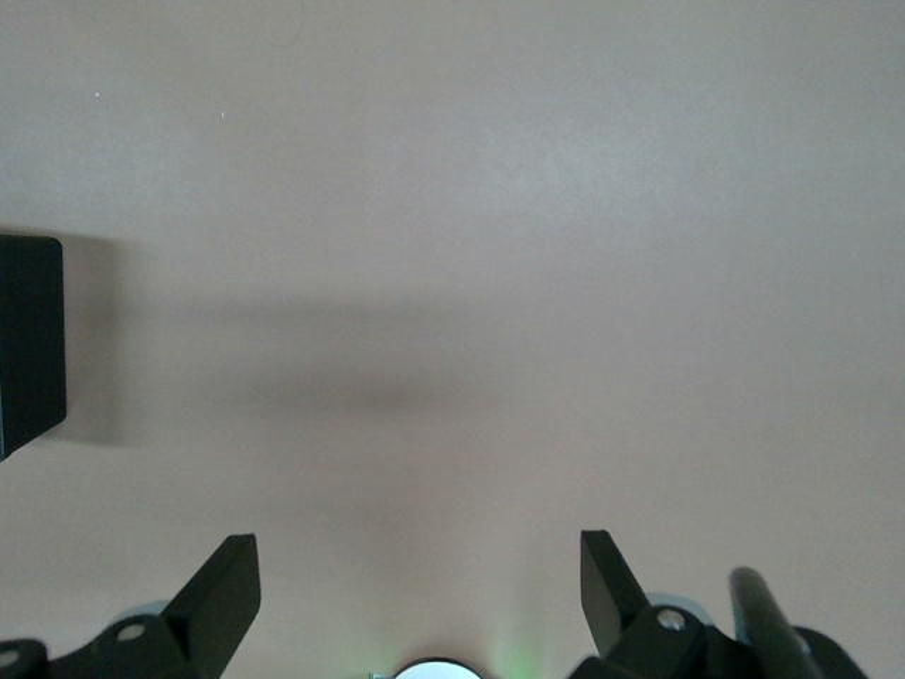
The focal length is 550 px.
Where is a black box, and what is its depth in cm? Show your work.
Location: (33, 345)
Edge pixels: (33, 236), (33, 439)
Apparent span = 439 - 236 = 203 px
True span: about 22.1 cm
Depth = focal length * true span / apparent span = 550 * 22.1 / 203 = 59.9 cm
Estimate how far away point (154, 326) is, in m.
0.638
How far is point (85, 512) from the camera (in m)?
0.695
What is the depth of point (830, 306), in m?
0.597
